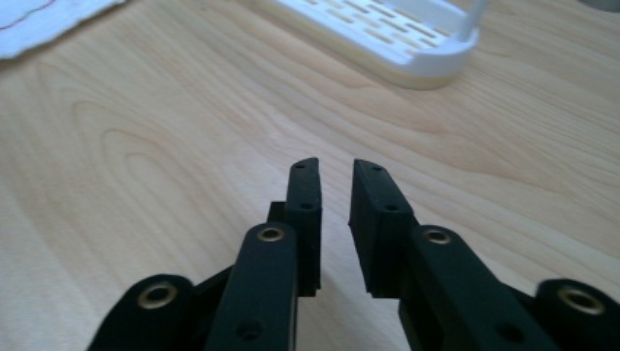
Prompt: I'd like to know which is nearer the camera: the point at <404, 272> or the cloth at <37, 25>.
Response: The point at <404, 272>.

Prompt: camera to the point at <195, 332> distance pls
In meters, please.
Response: Approximately 0.057 meters.

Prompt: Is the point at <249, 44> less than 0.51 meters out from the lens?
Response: Yes.

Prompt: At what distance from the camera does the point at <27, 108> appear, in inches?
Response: Approximately 6.5 inches.

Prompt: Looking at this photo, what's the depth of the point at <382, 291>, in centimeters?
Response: Approximately 8.0 centimeters.

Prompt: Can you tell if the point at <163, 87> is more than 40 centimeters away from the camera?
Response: No.

